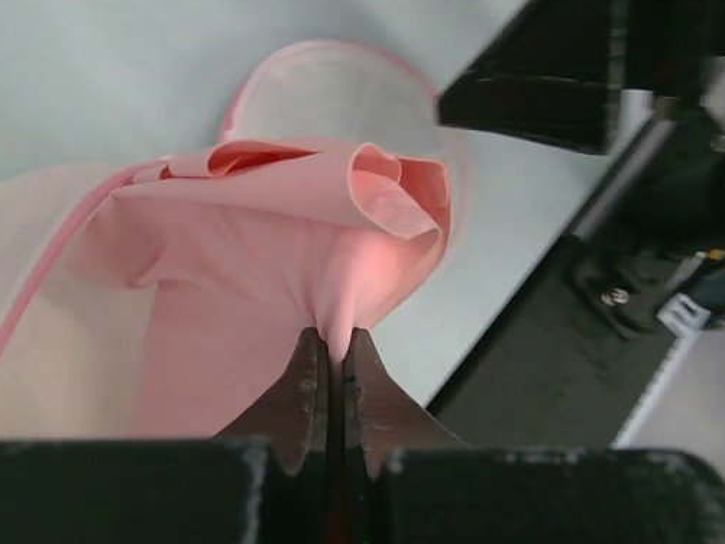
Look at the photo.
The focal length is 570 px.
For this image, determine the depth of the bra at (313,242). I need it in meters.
0.14 m.
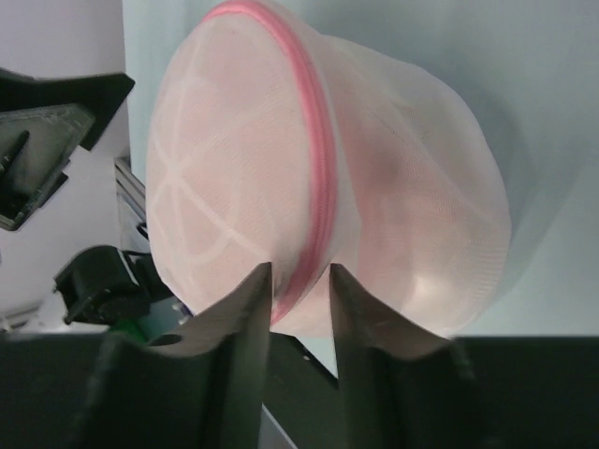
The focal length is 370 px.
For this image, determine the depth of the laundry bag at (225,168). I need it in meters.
0.15 m.
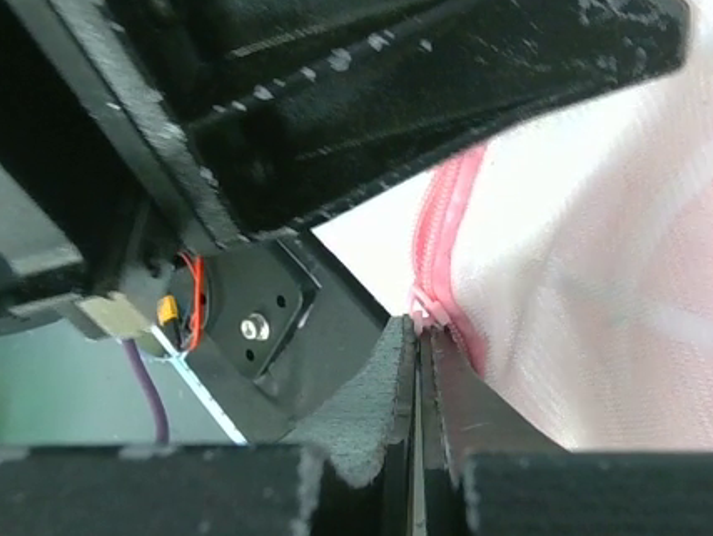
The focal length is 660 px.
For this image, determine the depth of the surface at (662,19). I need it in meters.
0.10 m.
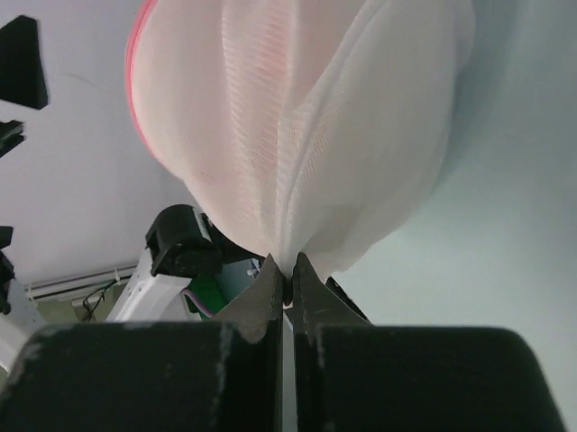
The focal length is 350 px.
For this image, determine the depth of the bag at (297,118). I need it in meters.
0.12 m.
